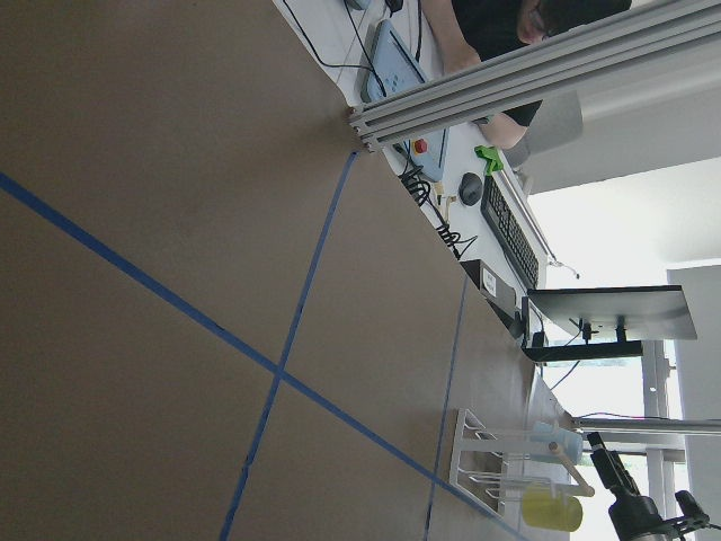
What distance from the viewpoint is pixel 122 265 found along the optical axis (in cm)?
43.9

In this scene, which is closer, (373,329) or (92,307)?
(92,307)

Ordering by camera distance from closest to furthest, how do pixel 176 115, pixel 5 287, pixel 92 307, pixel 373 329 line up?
pixel 5 287 → pixel 92 307 → pixel 176 115 → pixel 373 329

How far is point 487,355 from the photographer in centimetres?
107.2

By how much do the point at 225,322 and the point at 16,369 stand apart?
19.1 centimetres

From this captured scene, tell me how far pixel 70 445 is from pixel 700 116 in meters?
2.621

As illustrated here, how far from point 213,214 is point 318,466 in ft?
1.016

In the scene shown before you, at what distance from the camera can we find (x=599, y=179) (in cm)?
239.3

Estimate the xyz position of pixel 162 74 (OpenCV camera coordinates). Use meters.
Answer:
(-0.188, -0.189, 0.497)

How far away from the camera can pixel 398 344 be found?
0.789 metres

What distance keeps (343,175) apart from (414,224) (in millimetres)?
197

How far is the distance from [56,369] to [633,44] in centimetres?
63.0

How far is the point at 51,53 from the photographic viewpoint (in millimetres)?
411

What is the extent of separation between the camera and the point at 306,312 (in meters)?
0.627

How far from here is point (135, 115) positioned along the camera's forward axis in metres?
0.468

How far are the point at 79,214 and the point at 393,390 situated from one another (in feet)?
1.615

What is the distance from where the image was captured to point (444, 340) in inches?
36.19

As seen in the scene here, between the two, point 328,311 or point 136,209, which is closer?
point 136,209

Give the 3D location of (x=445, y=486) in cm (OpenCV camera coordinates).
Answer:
(13.8, 34.7, 85.5)

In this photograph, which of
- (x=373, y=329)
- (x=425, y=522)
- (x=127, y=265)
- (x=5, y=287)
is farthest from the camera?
(x=425, y=522)

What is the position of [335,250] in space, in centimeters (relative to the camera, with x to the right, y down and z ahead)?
(-3.4, -3.0, 68.7)

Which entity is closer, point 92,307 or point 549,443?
point 92,307

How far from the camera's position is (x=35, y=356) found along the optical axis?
0.375 meters
